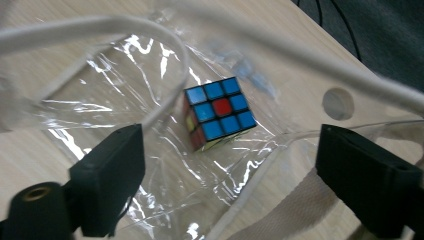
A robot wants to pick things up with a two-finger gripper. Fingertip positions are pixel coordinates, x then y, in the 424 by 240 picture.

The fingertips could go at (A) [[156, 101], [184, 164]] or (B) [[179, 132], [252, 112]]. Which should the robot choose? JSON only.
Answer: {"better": "B", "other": "misses"}

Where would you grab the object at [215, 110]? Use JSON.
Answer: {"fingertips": [[179, 132], [252, 108]]}

